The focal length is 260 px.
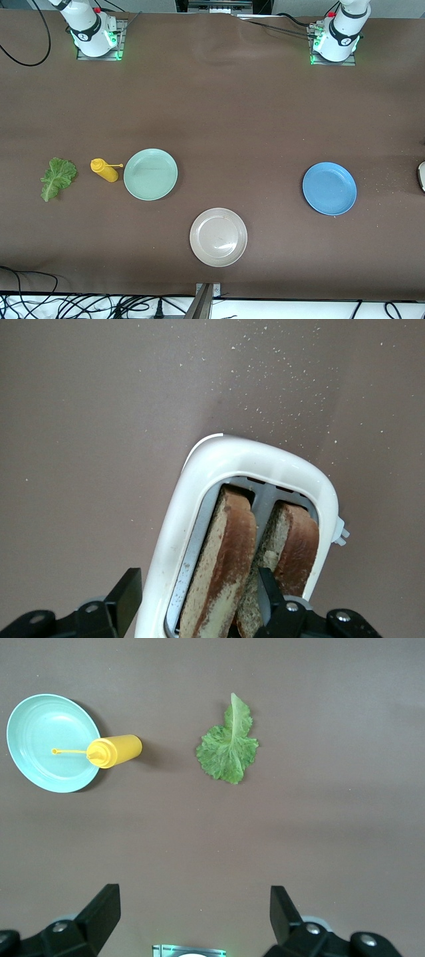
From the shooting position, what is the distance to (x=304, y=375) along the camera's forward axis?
1.060 ft

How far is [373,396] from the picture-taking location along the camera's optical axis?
1.089ft

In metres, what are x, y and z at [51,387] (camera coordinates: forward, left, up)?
(0.312, 0.200, 0.114)

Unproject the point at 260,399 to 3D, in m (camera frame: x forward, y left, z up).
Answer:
(0.326, -0.057, 0.104)

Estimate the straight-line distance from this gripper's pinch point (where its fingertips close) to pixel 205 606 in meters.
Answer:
0.037

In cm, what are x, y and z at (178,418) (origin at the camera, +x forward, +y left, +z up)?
(32.5, 4.6, 7.9)

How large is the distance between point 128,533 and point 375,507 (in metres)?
0.346

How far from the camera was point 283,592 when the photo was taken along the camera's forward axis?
0.500 feet

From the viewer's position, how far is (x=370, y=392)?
1.085 feet

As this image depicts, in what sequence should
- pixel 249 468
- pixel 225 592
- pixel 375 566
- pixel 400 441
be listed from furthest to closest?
pixel 375 566, pixel 400 441, pixel 249 468, pixel 225 592

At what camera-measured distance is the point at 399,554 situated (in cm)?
37.5

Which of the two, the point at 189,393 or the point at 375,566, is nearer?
the point at 189,393

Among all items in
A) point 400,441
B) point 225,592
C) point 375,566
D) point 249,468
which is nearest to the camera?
point 225,592

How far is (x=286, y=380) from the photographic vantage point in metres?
0.323

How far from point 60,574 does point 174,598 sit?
0.812 ft

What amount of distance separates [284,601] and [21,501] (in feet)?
1.188

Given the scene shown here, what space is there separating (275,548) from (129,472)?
231 millimetres

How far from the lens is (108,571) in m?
0.358

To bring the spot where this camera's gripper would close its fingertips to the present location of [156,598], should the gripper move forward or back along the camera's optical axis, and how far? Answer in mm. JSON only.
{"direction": "forward", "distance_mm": 29}

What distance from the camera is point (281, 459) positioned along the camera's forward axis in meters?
0.178

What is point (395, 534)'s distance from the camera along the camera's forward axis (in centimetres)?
36.9

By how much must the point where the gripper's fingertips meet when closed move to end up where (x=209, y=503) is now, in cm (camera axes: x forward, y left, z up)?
(1.7, -0.7, 4.7)

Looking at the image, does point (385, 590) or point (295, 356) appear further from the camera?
point (385, 590)

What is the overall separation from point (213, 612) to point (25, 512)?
328 mm

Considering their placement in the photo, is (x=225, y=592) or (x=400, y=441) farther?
(x=400, y=441)

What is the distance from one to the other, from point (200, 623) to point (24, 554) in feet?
1.101

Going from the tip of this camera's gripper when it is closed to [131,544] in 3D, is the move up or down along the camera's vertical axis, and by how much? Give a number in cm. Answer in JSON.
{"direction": "down", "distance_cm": 2.5}
